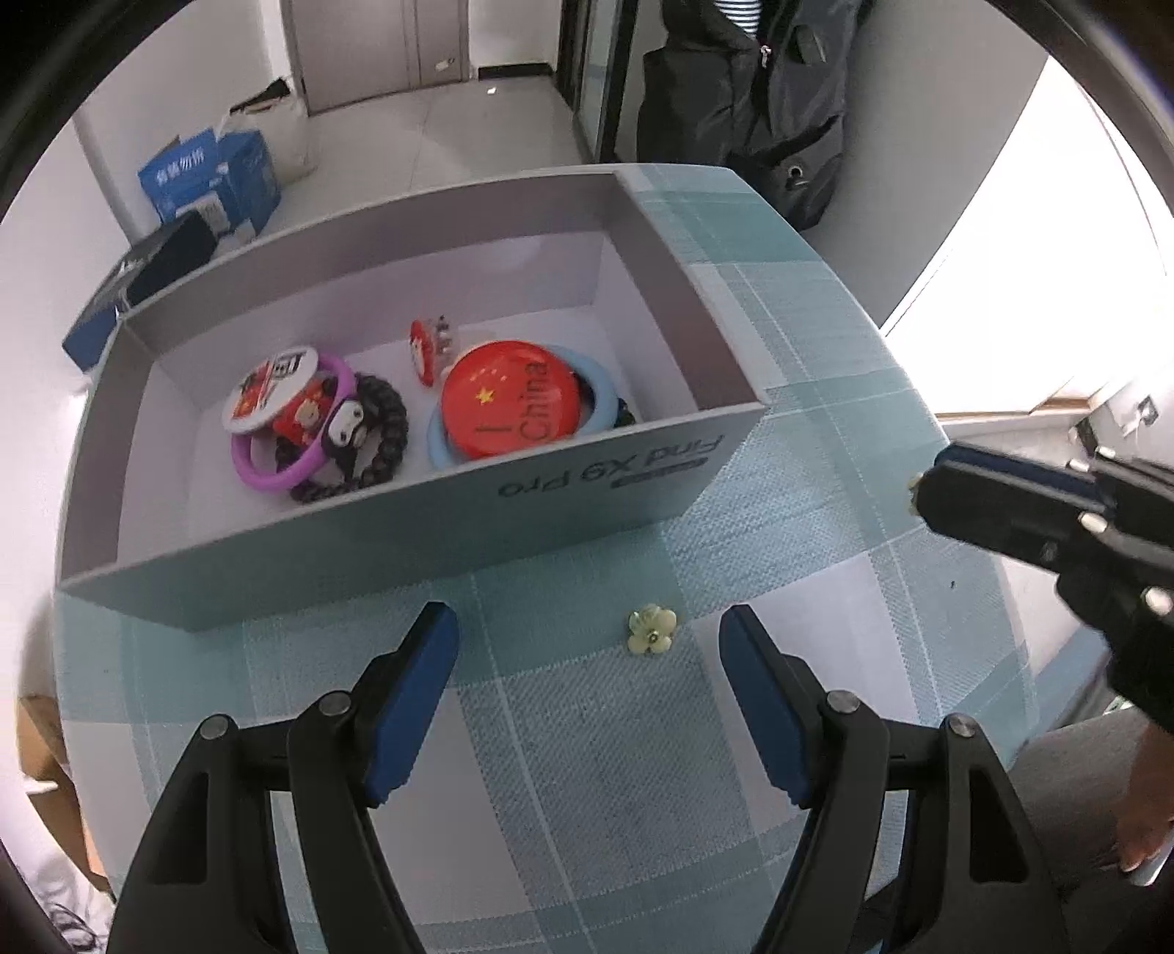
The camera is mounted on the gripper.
As far as I can tell, the small pale-yellow flower-shaped earring at x=651, y=628 is 122 millimeters from the camera.
Edge to edge, the small pale-yellow flower-shaped earring at x=651, y=628 spans 13 millimeters.
The camera is separated from the white round printed badge at x=268, y=386 by 119 millimeters.
Out of the glossy round red badge at x=507, y=401 and the grey rectangular cardboard box at x=441, y=536, closest to the camera is the grey rectangular cardboard box.
In this image, the depth of the teal-and-white checked woven tablecloth at x=771, y=456 is roughly 152 millimeters.
